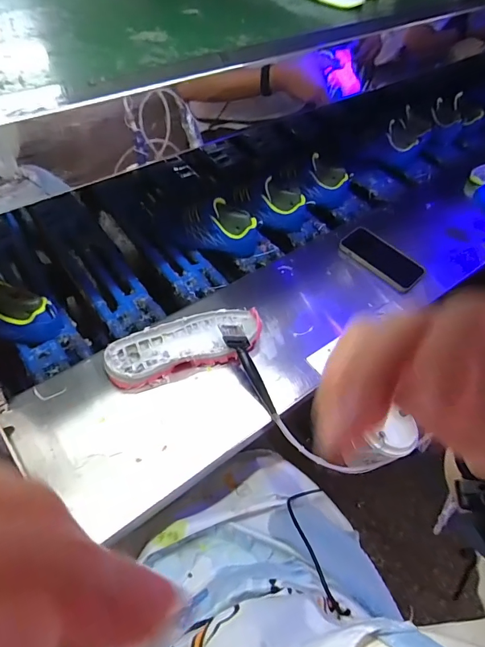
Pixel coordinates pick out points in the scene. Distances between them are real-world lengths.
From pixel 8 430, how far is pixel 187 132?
0.68 metres

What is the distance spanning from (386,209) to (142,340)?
0.61m

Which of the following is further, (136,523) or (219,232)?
(219,232)

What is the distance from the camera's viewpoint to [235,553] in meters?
0.56

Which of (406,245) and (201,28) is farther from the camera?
(406,245)

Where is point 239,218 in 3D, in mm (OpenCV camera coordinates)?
(-5, -203, 767)

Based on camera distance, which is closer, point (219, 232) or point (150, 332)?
point (150, 332)

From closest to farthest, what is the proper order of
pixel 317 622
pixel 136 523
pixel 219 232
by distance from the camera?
pixel 317 622
pixel 136 523
pixel 219 232

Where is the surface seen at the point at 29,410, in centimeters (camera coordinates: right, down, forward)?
(-29.9, 12.2, 55.5)

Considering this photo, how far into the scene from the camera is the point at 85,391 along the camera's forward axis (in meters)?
0.58

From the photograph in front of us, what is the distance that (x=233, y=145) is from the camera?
103.9cm

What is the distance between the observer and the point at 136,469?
0.52 m

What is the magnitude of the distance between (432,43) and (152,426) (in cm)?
135.3

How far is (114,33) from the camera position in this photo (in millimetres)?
500

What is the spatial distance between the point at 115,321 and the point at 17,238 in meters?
0.29

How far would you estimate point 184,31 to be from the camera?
1.711 feet

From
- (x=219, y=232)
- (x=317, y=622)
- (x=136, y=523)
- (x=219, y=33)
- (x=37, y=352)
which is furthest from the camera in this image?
(x=219, y=232)

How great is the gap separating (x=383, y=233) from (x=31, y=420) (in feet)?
2.58

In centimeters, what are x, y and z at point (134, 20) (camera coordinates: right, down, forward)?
(-14.6, -40.8, 53.3)

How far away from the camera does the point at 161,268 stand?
782mm

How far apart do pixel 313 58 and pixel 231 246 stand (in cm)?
53.1

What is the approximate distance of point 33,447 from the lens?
0.53 m

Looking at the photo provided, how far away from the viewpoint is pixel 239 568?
0.50 m
